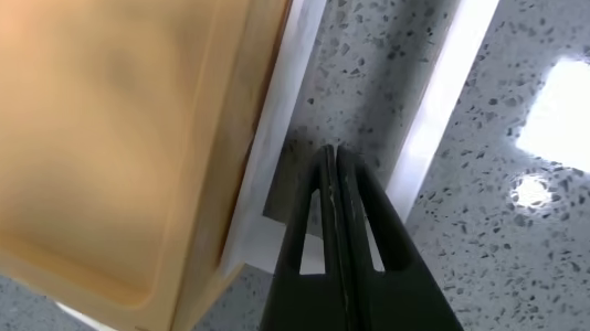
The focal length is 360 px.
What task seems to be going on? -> The black gripper seems to be reaching toward the pale frame or strips beside the yellowish-orange object, though the exact task isn't clear.
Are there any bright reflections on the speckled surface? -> Yes, there are bright glare spots on the right side of the speckled surface.
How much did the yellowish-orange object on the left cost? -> I can't tell its price from the photo.
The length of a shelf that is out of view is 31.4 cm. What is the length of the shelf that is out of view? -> The shelf is 31.4 cm long.
Measure the straight-line distance from the surface at (308, 108) to the spot located at (113, 142). (Unit: inches) Round it. Reply in plain English. -> Around 3 inches.
Quick one: the surface at (308, 108) or the spot located at (113, 142), which is farther out from the camera? Reply in plain English. -> I think the surface at (308, 108).
